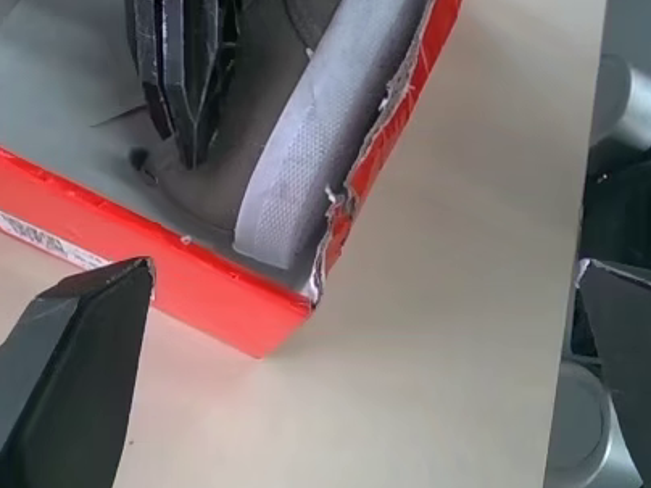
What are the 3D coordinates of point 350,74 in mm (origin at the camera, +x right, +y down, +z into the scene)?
(7, -47, 177)

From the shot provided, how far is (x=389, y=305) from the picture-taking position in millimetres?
229

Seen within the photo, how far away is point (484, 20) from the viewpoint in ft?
0.919

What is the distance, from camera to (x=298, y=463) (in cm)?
20.6

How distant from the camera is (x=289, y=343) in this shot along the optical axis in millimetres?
217

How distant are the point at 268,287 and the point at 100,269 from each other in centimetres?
5.4

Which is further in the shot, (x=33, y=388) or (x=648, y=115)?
(x=648, y=115)

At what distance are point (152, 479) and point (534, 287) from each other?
6.01 inches

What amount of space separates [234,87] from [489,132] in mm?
115

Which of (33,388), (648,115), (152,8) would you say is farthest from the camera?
(648,115)

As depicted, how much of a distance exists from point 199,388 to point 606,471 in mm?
257

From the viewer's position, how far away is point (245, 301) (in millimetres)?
157

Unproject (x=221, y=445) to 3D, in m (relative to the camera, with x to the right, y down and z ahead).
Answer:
(-0.033, 0.065, 0.202)

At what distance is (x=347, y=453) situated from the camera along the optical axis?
0.690 ft

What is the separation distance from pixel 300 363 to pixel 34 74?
5.48 inches

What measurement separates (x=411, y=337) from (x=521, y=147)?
0.095 m

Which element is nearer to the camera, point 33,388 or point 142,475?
point 33,388

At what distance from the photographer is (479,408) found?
0.224 m

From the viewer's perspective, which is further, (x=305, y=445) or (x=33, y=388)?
(x=305, y=445)

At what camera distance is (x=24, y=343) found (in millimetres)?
71

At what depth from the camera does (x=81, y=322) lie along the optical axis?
0.244 ft

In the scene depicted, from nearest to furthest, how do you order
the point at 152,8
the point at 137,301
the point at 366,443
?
the point at 137,301
the point at 152,8
the point at 366,443

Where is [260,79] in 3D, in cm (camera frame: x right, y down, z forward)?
(-2.0, -5.1, 19.6)
